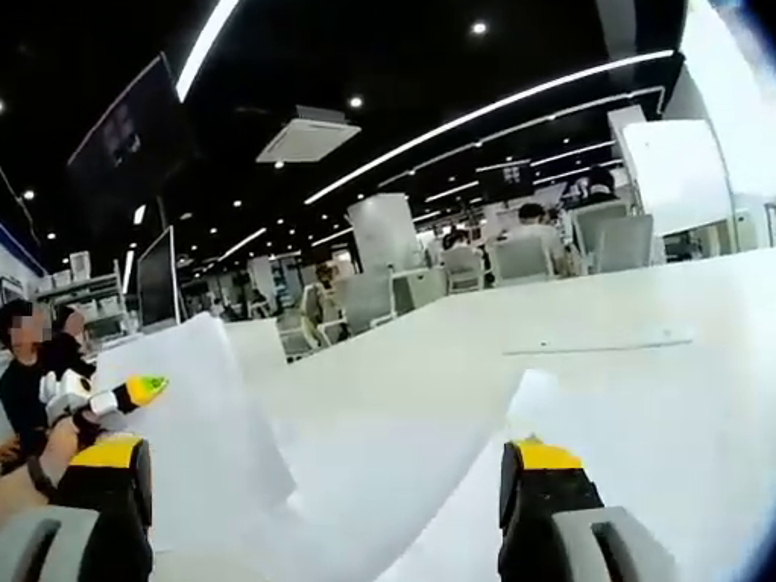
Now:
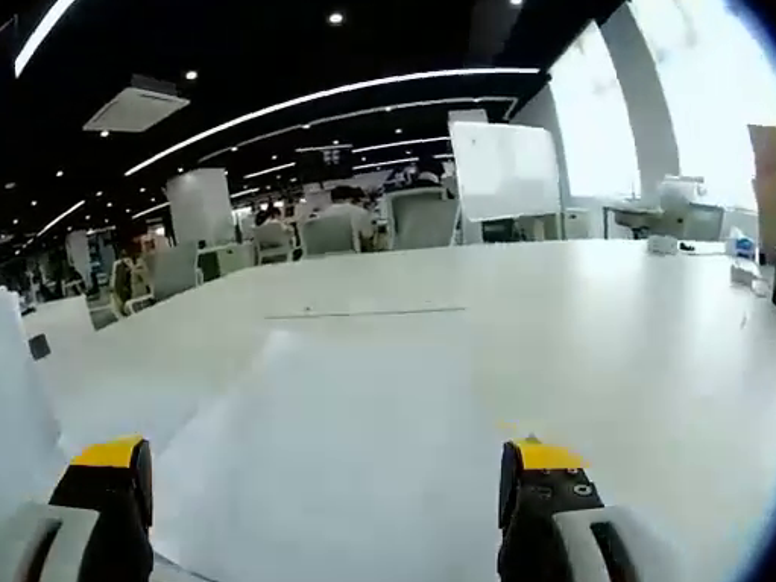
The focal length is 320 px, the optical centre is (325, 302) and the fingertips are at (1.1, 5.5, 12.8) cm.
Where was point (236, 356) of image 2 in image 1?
[481, 399]
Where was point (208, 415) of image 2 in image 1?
[477, 470]
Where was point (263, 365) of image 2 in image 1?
[523, 412]
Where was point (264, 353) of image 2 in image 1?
[520, 398]
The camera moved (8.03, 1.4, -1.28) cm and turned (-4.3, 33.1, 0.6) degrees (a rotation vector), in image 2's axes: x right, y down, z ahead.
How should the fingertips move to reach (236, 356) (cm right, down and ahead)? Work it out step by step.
Match in image 1: (481, 399)
Lens distortion: too large to triangulate
Depth by eye: about 36.7 cm
Right of the camera: about -10.7 cm
Down from the camera: about 6.4 cm
From the fingertips = (right, down, depth) - fingertips = (-10.7, 6.4, 36.7) - (1.1, 5.5, 12.8) = (-11.8, 0.9, 23.9) cm
Between the fingers? no
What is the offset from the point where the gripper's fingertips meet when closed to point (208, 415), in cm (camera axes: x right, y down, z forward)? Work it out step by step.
Match in image 1: (477, 470)
Lens distortion: too large to triangulate
Depth by eye: about 24.8 cm
Right of the camera: about -10.0 cm
Down from the camera: about 9.7 cm
From the fingertips = (right, down, depth) - fingertips = (-10.0, 9.7, 24.8) - (1.1, 5.5, 12.8) = (-11.1, 4.2, 12.0) cm
Between the fingers? no
